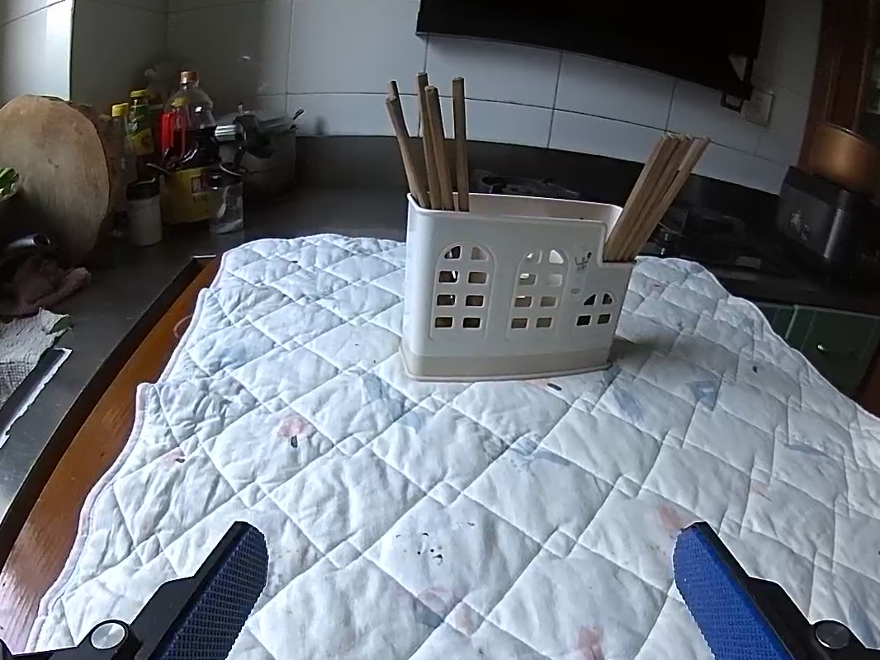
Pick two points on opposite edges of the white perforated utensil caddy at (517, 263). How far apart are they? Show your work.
True size ≈ 15.6 cm
Opposite edges: (514, 377), (520, 197)
Size in pixels = sqrt((520 - 514)^2 + (377 - 197)^2) = 180 px
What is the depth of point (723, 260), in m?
0.942
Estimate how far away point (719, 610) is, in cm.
8.5
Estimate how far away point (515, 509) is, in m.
0.310
